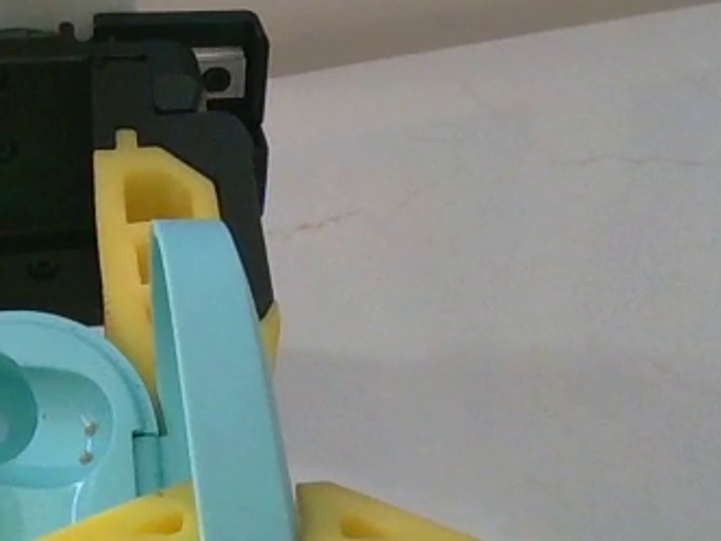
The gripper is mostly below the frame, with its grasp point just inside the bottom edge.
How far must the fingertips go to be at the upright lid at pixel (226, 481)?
That's about 1.0 in.
